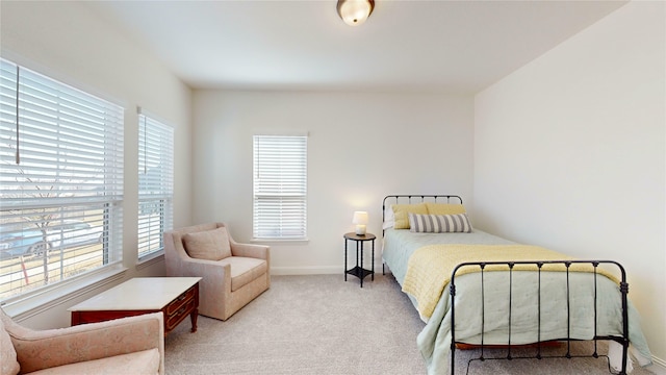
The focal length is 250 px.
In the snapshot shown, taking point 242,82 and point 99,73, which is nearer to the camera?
point 99,73

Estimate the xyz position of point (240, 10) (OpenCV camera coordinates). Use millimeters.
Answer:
(-747, -1430, 2045)

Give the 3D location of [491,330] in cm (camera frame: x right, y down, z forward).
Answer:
(105, 94, 167)

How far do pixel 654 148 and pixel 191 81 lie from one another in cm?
474

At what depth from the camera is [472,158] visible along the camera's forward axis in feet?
13.2

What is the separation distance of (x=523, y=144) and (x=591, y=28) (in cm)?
121

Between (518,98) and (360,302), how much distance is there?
10.3 ft

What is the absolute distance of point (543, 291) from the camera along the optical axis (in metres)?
1.71

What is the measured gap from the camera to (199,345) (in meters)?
2.12

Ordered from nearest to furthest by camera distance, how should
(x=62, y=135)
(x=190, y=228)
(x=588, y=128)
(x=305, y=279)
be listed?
(x=62, y=135) < (x=588, y=128) < (x=190, y=228) < (x=305, y=279)

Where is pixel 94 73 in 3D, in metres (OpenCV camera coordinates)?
(-1.95, -0.93, 2.06)

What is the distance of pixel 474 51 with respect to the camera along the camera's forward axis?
2.68 m

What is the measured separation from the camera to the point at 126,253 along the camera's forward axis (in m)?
2.44

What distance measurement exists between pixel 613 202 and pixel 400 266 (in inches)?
74.8

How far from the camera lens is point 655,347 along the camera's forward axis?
1.87 m

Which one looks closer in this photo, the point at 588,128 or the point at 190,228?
the point at 588,128

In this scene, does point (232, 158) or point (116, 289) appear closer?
point (116, 289)

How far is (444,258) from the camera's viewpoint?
2.07 meters

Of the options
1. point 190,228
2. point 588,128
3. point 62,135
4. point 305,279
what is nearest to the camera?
point 62,135

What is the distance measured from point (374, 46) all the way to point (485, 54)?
4.12 ft

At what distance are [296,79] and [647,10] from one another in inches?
126

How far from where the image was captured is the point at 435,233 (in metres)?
3.16

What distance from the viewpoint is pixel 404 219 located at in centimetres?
346
